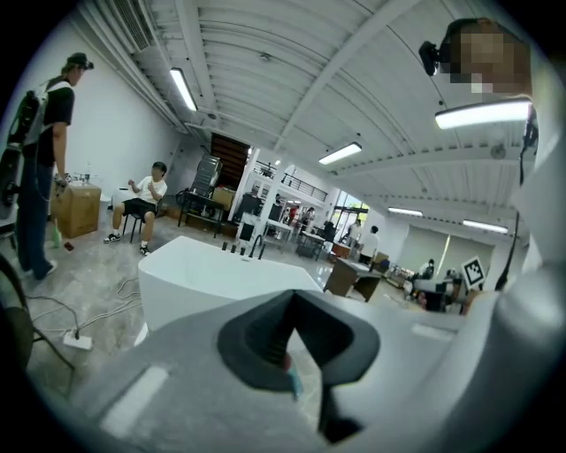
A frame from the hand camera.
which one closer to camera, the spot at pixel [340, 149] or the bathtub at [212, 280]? The bathtub at [212, 280] is nearer.
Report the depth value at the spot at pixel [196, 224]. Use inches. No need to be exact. Approximately 143 in.
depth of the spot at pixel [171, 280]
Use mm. 707 mm from the camera.
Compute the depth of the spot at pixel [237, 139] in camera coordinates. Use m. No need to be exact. I'd estimate 3.70 m.
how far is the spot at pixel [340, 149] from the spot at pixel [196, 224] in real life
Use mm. Around 4379 mm, point to point.
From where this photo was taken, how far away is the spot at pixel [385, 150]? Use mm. Close to 2345 mm.
